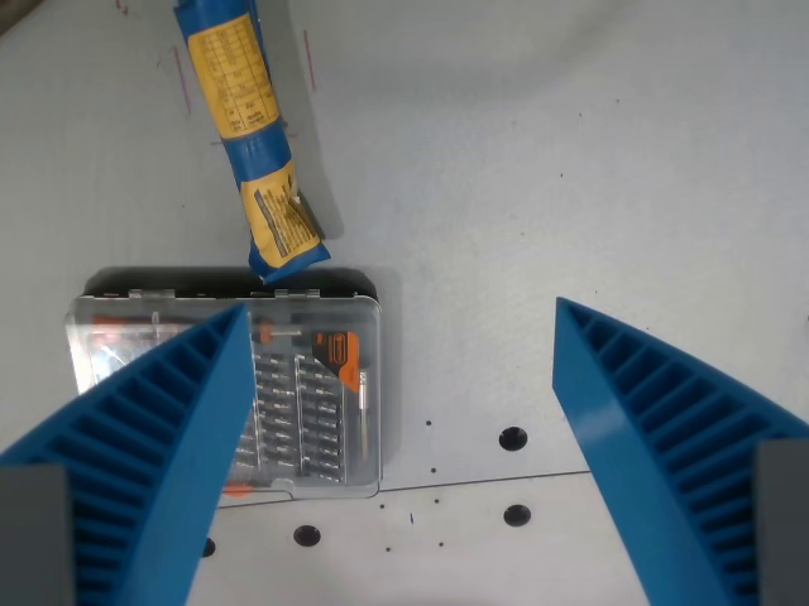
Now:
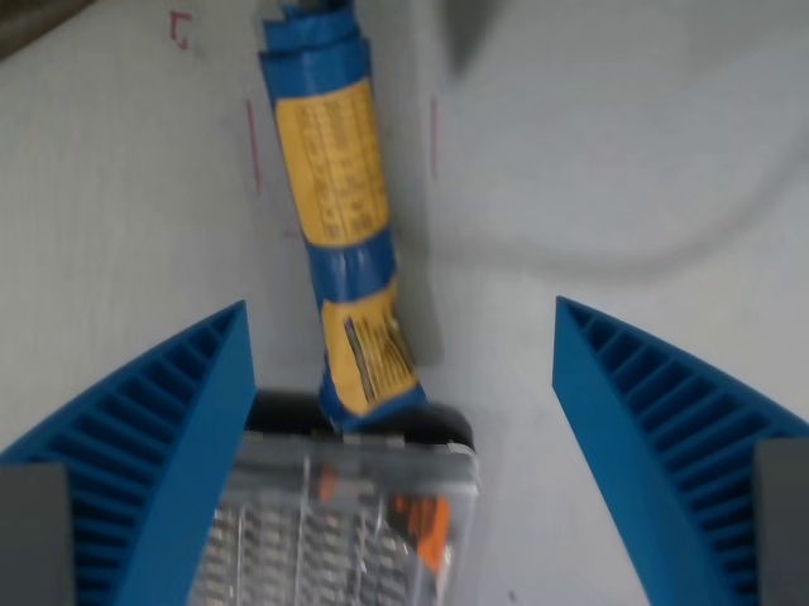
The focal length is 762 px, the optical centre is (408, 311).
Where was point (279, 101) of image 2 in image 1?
[189, 38]
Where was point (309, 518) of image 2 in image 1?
[257, 360]
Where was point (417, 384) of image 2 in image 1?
[320, 244]
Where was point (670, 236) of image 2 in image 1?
[492, 118]
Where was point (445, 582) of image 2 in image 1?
[365, 401]
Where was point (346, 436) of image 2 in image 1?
[277, 294]
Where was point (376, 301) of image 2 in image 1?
[276, 176]
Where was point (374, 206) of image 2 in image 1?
[264, 105]
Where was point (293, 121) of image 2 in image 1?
[198, 50]
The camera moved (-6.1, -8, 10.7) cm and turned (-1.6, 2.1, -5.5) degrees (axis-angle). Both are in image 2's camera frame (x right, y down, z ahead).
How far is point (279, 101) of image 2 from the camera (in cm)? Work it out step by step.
Match in image 1: (189, 38)
Lens distortion: small
Without the rotation = (189, 38) rotated by (1.6, -2.1, 5.5) degrees = (185, -11)
Shift in y = -11 − 101 = -112 px
Pixels from centre = -11 − 311 = -322 px
Depth = (focal length × move down − pixels from centre × move ahead) ÷ shift = (762 × (-8) − (-322) × 10.7) ÷ (-112) = (-6096 − (-3445.4)) ÷ (-112) = -2650.6 ÷ (-112) = 23.7 cm
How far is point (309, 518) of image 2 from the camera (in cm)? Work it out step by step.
Match in image 1: (257, 360)
Lens distortion: small
Without the rotation = (257, 360) rotated by (1.6, -2.1, 5.5) degrees = (225, 323)
Shift in y = 323 − 518 = -195 px
Pixels from centre = 323 − 311 = 12 px
Depth = (focal length × move down − pixels from centre × move ahead) ÷ shift = (762 × (-8) − 12 × 10.7) ÷ (-195) = (-6096 − 128.4) ÷ (-195) = -6224.4 ÷ (-195) = 31.9 cm
